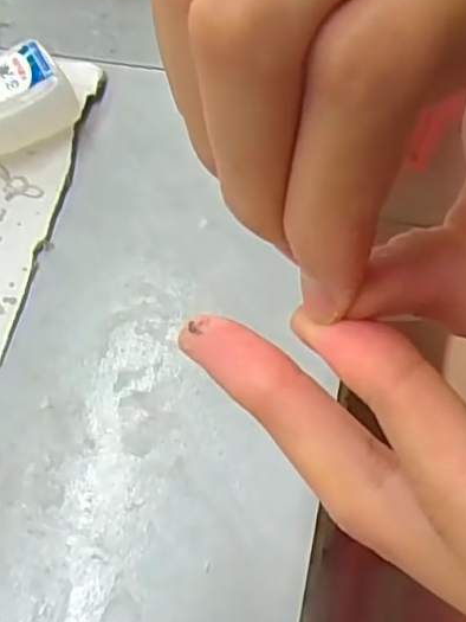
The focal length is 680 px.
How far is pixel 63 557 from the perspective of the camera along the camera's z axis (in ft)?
0.640

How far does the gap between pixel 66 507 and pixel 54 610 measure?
0.029 m

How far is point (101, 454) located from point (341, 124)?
0.484 ft

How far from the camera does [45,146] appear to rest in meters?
0.265

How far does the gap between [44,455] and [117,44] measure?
17.9 cm

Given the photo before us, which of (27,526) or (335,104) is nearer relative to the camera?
(335,104)

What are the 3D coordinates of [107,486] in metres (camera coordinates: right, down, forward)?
(-0.038, 0.053, 0.205)

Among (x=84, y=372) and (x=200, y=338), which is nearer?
(x=200, y=338)

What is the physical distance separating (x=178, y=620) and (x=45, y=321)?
106 millimetres

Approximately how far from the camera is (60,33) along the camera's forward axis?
29.9cm

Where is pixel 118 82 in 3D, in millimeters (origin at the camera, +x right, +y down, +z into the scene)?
(-46, -92, 282)

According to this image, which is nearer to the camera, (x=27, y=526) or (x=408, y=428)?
(x=408, y=428)

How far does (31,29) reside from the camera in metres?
0.302

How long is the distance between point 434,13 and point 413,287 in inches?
1.75

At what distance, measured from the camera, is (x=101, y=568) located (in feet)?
0.634

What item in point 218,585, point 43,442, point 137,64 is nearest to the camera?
point 218,585

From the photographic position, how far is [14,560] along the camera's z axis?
0.195 m

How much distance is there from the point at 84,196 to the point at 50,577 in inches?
5.35

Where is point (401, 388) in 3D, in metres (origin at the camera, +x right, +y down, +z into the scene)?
(0.028, 0.013, 0.111)

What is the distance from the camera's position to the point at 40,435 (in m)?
0.213

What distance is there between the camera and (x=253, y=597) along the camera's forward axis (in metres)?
0.187

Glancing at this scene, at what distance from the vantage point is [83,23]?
0.986 ft

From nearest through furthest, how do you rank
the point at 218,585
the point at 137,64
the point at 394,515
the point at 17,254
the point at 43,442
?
the point at 394,515
the point at 218,585
the point at 43,442
the point at 17,254
the point at 137,64
